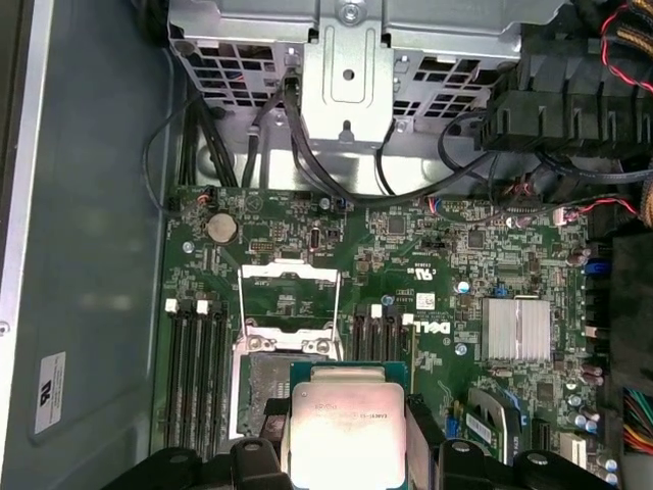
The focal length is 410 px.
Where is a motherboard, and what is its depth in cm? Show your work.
Position in the image: (474, 305)
Opposite edges: (160, 320), (584, 339)
Apparent span = √((584 − 160)² + (339 − 320)²) = 424 px
Real span ≈ 30.0 cm
Depth = focal length × real span / apparent span = 410 × 30.0 / 424 = 29.0 cm
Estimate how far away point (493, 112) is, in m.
0.230
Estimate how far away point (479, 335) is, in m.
0.285
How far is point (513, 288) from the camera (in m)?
0.289
